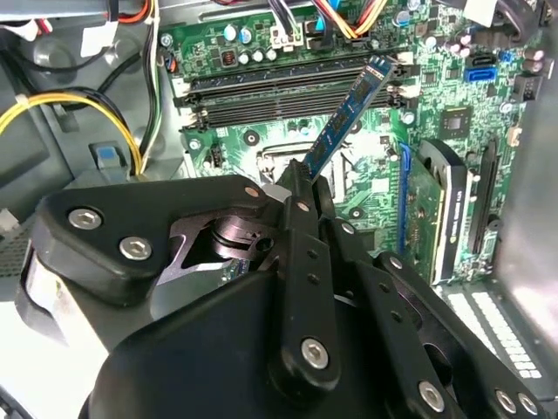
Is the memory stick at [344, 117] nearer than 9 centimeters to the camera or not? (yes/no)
no
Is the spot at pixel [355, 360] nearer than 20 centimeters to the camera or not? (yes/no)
yes
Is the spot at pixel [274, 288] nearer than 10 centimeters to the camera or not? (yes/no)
yes
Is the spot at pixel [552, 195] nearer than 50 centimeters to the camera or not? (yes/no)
yes
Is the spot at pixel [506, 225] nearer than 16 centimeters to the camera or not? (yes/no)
no
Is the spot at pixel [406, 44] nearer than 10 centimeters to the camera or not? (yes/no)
no
